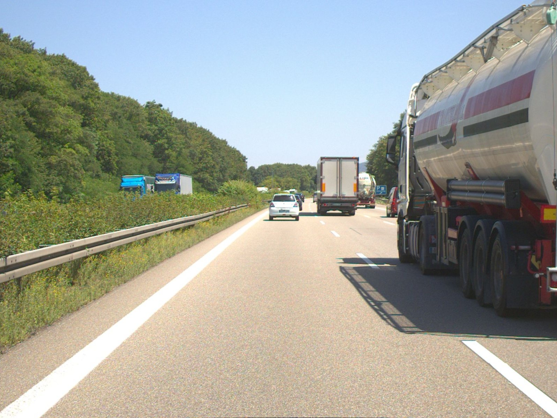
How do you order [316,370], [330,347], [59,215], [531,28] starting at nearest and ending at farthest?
1. [316,370]
2. [330,347]
3. [531,28]
4. [59,215]

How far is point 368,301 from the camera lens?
16.9 m

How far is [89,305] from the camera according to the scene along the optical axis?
51.6ft

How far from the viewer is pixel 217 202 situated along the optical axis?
49.6 meters

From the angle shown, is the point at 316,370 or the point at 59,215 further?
the point at 59,215

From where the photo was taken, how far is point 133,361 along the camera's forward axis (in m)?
10.8

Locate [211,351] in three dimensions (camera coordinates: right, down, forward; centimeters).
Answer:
(-63, 133, 1123)

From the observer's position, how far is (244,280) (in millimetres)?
20519

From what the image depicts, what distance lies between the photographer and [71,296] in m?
15.1

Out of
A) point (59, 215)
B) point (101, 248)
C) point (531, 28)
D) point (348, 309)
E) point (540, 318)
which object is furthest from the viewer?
point (59, 215)

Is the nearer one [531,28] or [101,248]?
[531,28]

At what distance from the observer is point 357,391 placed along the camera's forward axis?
921 cm

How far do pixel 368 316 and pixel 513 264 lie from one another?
195 cm

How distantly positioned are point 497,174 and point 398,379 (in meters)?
7.12

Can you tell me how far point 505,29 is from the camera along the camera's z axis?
49.5ft

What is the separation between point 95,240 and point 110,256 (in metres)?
2.59

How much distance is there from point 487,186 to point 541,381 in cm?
660

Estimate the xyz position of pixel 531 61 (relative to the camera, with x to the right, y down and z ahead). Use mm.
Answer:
(2917, -1689, 13714)

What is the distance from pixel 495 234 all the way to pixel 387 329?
3044mm

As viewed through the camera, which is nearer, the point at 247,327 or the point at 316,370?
the point at 316,370

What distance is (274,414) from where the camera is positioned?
8.27 meters

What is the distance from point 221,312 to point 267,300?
5.95 ft

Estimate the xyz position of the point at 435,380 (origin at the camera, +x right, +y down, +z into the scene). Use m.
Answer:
(1.29, 1.40, 9.76)
